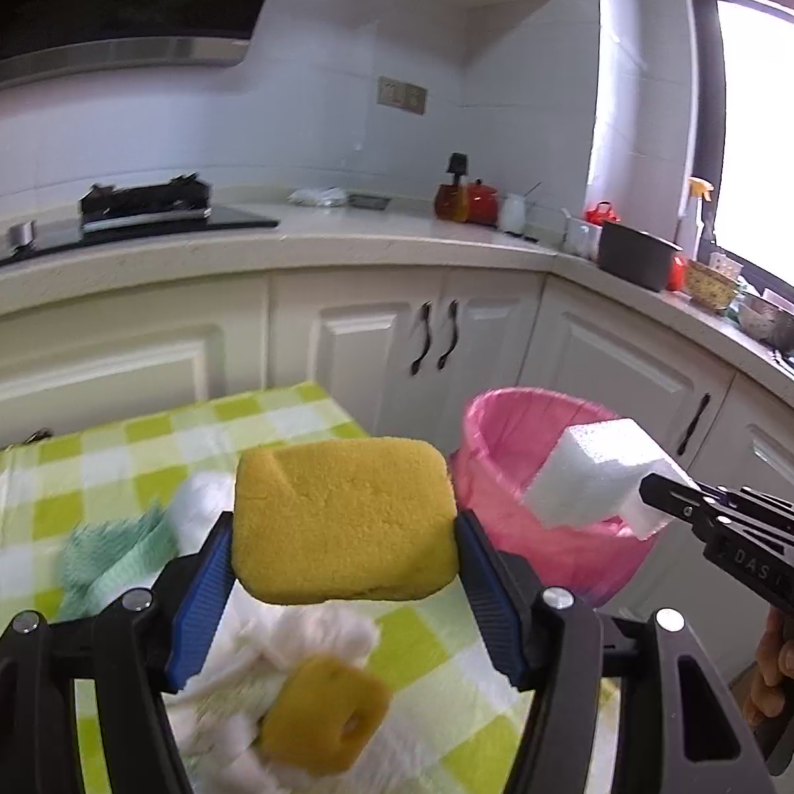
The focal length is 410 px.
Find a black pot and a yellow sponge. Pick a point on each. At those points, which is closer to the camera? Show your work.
Black pot: at (639, 257), depth ≈ 57.7 cm
Yellow sponge: at (340, 518), depth ≈ 10.8 cm
Comparison: 10.8 < 57.7
Closer to the camera: yellow sponge
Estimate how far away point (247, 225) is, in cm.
46.2
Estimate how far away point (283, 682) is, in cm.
18.9
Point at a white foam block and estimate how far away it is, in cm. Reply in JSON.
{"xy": [587, 482], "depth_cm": 17.2}
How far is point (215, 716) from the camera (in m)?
0.17
